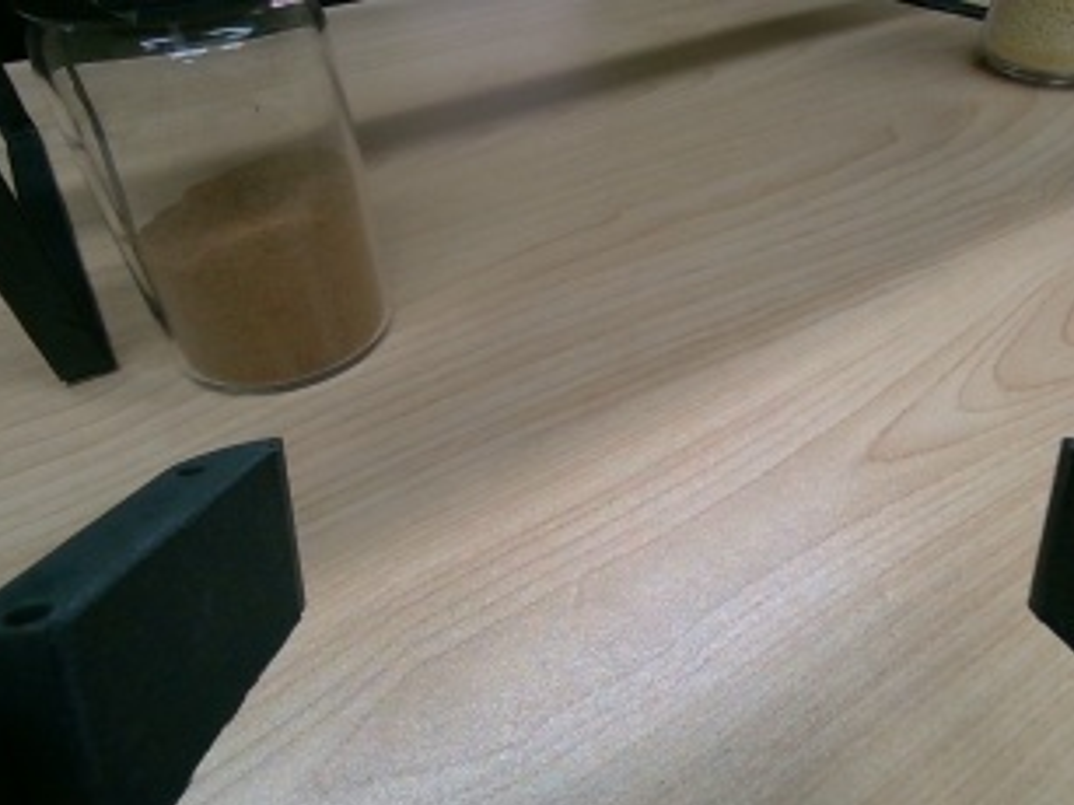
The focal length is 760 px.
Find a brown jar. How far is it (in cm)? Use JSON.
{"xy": [260, 225], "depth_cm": 13.7}
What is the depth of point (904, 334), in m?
0.167
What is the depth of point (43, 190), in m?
0.217
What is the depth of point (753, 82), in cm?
28.7
